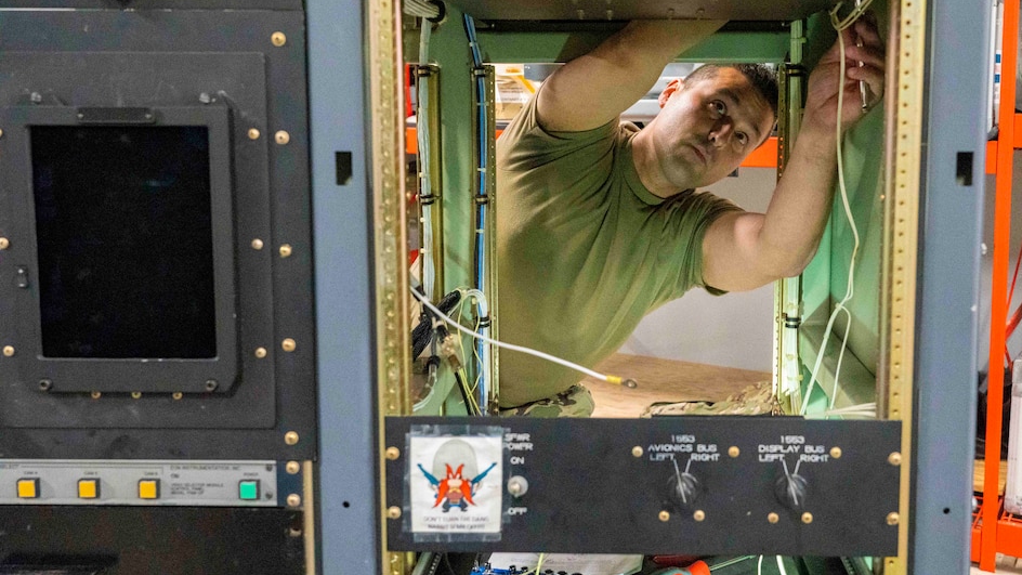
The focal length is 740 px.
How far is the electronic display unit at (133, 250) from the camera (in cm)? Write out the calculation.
Edges: (119, 107), (119, 392)
Actual size ≈ 30.0 cm
Size in pixels = 392 − 107 = 285 px
Depth = focal length × actual size ÷ size in pixels = 740 × 30.0 ÷ 285 = 77.9 cm
